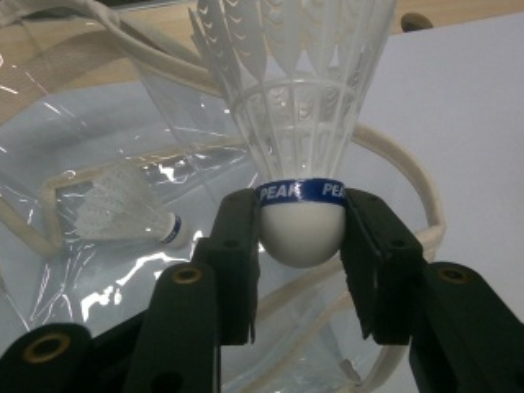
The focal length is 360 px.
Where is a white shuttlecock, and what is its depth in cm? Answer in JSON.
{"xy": [121, 212], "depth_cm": 23.7}
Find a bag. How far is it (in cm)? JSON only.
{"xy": [35, 120], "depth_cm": 31.3}
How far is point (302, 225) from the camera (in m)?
0.095
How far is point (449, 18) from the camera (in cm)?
48.5
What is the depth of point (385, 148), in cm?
18.2
